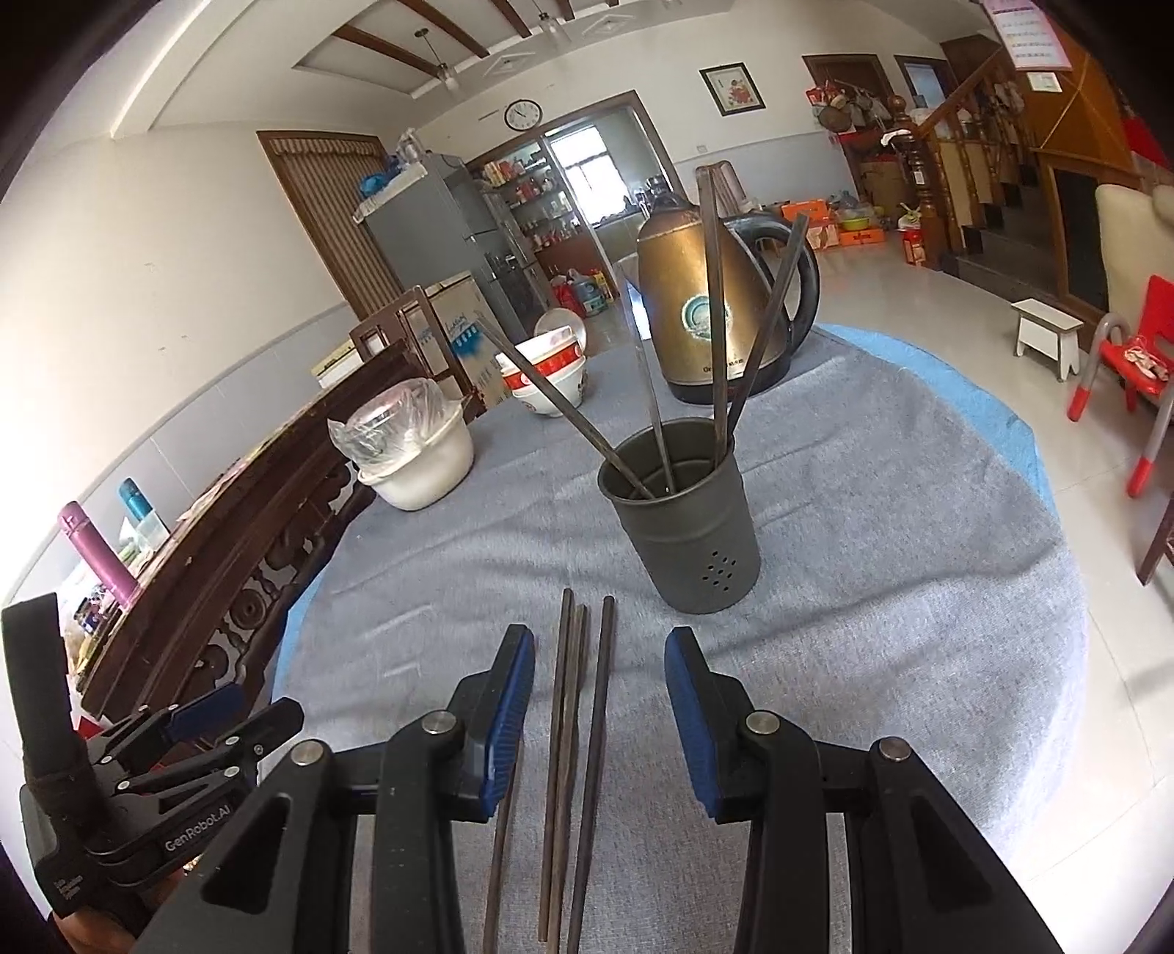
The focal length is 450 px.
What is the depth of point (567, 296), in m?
3.83
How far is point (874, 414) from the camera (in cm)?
34.6
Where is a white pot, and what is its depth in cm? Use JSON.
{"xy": [417, 481], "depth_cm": 56.0}
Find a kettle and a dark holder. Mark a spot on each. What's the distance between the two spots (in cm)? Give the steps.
Kettle: pixel (670, 243), depth ≈ 39.2 cm
Dark holder: pixel (695, 541), depth ≈ 23.9 cm
Offset in the image plane ≈ 29.2 cm
Depth offset = 39.2 − 23.9 = 15.3 cm
Distance = √(offset in the image plane² + depth offset²) = √(29.2² + 15.3²) = 33.0 cm
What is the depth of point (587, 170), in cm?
359.5
